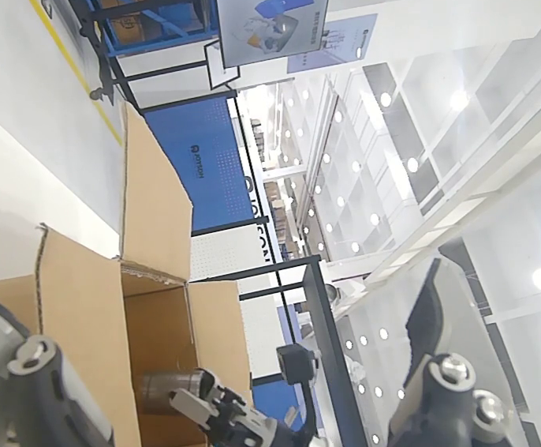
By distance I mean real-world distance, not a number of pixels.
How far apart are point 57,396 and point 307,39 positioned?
3.393 metres

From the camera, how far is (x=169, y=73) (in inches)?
130.11

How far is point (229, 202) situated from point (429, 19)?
2.535m

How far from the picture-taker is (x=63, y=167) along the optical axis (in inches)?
76.94

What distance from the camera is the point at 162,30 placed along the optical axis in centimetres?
300.3

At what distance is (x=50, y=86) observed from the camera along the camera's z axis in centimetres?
195.5

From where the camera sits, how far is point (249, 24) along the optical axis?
2.818 meters

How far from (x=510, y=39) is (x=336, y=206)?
3.269 metres

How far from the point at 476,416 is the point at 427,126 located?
19.321ft

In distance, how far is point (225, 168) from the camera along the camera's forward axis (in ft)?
12.009

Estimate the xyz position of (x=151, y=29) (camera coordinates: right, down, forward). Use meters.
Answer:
(-0.953, -1.545, 3.016)

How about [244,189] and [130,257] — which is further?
[244,189]

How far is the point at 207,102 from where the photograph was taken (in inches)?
153.33

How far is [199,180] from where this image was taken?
3.619 m

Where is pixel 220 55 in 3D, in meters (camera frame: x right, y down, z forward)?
(-0.406, -1.353, 3.099)

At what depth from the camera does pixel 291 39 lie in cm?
305.0

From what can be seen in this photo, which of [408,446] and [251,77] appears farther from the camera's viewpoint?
[251,77]

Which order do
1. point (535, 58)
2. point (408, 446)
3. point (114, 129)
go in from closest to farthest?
point (408, 446) < point (114, 129) < point (535, 58)

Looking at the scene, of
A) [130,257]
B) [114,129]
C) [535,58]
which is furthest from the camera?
[535,58]

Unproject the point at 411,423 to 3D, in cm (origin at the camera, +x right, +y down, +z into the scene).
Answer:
(2.8, 4.0, 7.3)

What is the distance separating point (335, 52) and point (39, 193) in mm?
3707

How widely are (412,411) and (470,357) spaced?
0.078 ft

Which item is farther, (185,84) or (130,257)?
(185,84)
